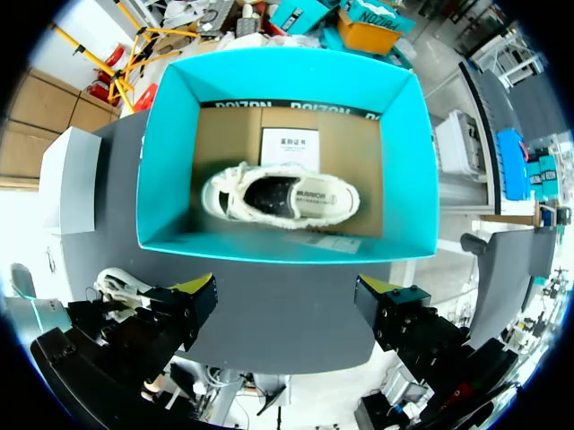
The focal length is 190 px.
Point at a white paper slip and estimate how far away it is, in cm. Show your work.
Position in the image: (283, 145)
Edges: (262, 147), (318, 151)
Apparent size = sqrt((318 - 262)^2 + (151 - 147)^2) = 56 px
Actual size ≈ 10.8 cm
Depth = focal length * actual size / apparent size = 190 * 10.8 / 56 = 36.6 cm
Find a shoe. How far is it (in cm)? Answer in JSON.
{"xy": [285, 196], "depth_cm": 25.7}
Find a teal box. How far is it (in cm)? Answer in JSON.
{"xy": [200, 80], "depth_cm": 24.9}
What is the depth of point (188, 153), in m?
0.321
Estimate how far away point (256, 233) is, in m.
0.328
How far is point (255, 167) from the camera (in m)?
0.277
